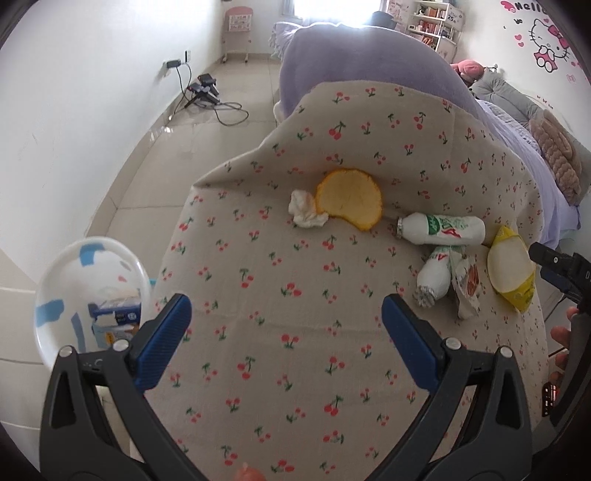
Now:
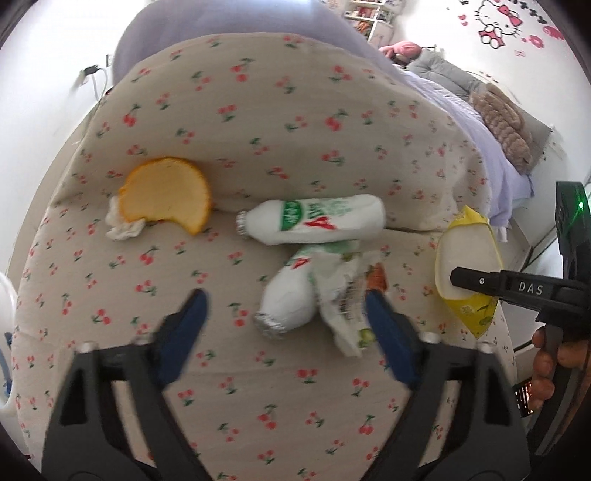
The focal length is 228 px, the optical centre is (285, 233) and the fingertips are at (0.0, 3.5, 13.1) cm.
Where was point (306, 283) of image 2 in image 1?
[447, 269]
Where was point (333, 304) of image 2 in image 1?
[459, 284]
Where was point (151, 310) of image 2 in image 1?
[338, 285]
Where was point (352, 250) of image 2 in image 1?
[463, 252]
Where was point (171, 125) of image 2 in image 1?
[369, 148]
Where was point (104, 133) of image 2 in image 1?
[306, 137]
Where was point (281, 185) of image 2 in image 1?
[424, 203]
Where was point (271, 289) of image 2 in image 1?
[426, 272]
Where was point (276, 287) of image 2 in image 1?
[430, 270]
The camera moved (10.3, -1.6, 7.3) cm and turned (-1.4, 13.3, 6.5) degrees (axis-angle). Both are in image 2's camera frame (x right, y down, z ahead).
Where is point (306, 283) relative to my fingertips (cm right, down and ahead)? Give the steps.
Same point in image 1: (447, 269)
Lens distortion: too large to triangulate
Depth by eye: about 14.1 cm
Right of the camera = (x - centre x) * depth / focal length = (306 - 285) * 14.1 / 228 = 1.3 cm
Down from the camera = (y - centre y) * depth / focal length = (283 - 233) * 14.1 / 228 = 3.1 cm
Offset = (right, down, depth) - fingertips = (1.3, 3.1, 14.1) - (0.0, 3.5, 13.1) = (1.3, -0.4, 1.0) cm
Would the fingertips close on that exact spot? maybe
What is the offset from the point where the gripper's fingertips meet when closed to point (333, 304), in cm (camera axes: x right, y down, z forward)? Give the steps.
Same point in image 1: (459, 284)
Lens distortion: too large to triangulate
Depth by eye: about 13.7 cm
Right of the camera: about 3.0 cm
Down from the camera: about 4.5 cm
Offset = (right, down, depth) - fingertips = (3.0, 4.5, 13.7) - (0.0, 3.5, 13.1) = (3.0, 1.0, 0.6) cm
Would the fingertips close on that exact spot? maybe
